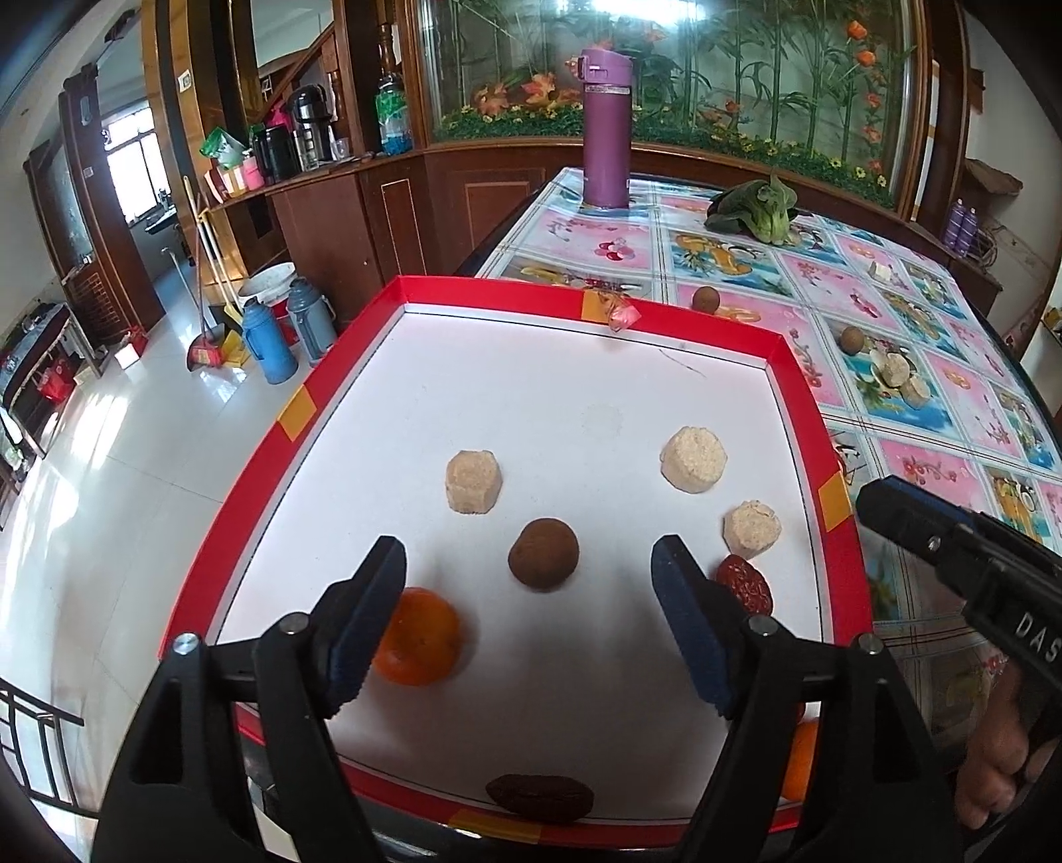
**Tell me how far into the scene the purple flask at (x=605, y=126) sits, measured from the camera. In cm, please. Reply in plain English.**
The camera is separated from the purple flask at (x=605, y=126) by 38.6 centimeters.

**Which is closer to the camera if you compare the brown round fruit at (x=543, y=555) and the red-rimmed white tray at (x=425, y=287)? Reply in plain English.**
Checking the brown round fruit at (x=543, y=555) against the red-rimmed white tray at (x=425, y=287), the one with less depth is the brown round fruit.

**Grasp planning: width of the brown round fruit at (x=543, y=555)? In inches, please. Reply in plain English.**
The span of the brown round fruit at (x=543, y=555) from edge to edge is 0.9 inches.

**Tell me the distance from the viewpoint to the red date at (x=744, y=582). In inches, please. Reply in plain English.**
The camera is separated from the red date at (x=744, y=582) by 5.1 inches.

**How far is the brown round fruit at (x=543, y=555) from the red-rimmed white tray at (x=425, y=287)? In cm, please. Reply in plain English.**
The distance of the brown round fruit at (x=543, y=555) from the red-rimmed white tray at (x=425, y=287) is about 19.7 centimeters.

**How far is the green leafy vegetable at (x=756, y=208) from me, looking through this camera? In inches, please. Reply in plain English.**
The green leafy vegetable at (x=756, y=208) appears at a camera distance of 14.6 inches.

